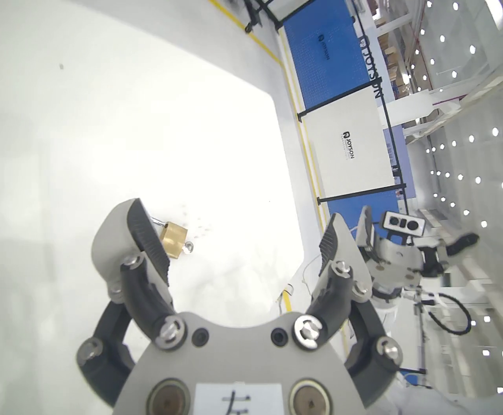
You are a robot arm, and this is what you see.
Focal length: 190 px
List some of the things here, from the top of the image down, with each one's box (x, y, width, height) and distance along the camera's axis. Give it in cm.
- blue partition panel: [284, 0, 85, 108], 246.5 cm
- white partition panel: [268, 0, 40, 20], 245.1 cm
- white partition panel: [302, 86, 93, 111], 251.2 cm
- blue partition panel: [327, 191, 71, 47], 268.4 cm
- brass padlock: [151, 217, 42, 42], 25.6 cm

